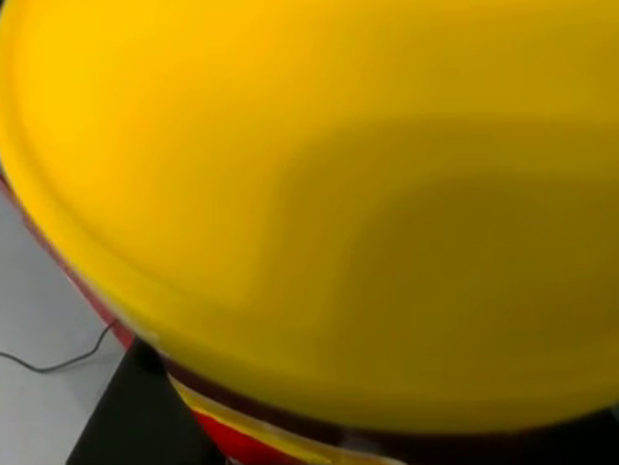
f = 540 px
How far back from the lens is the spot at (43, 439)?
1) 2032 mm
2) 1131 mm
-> 2
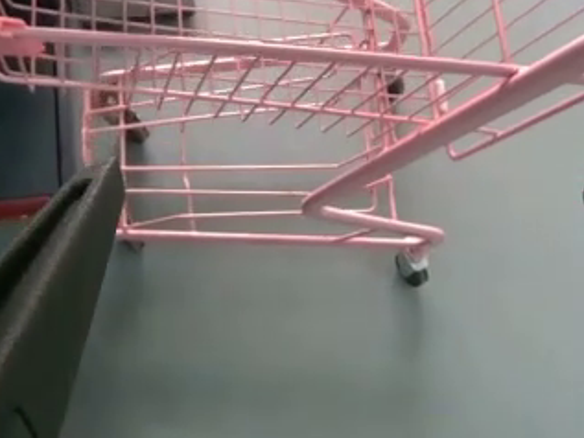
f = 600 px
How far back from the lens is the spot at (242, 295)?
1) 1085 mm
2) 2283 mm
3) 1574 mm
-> 1
